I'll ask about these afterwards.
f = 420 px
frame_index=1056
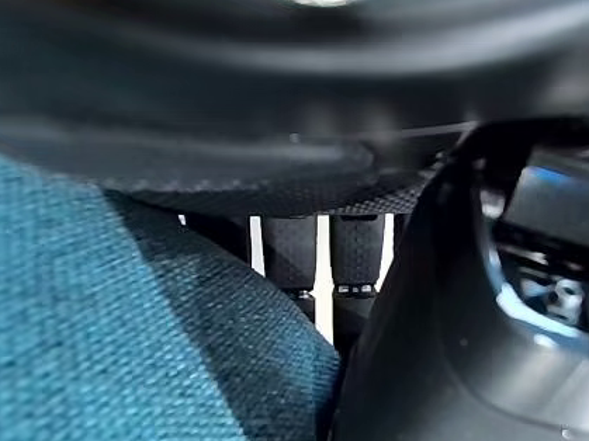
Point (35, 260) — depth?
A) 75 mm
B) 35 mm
A
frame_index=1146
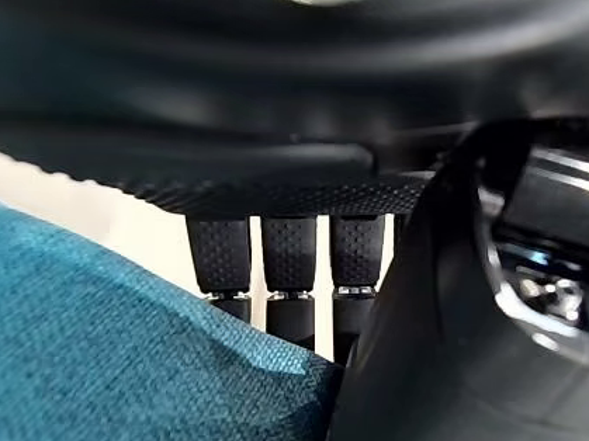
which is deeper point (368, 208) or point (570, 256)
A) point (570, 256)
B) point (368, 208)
B
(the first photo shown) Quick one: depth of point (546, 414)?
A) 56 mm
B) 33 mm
A
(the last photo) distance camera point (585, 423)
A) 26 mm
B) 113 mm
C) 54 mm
C
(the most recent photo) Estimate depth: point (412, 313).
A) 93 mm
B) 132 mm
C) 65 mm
C
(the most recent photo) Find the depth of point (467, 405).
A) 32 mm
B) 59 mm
B
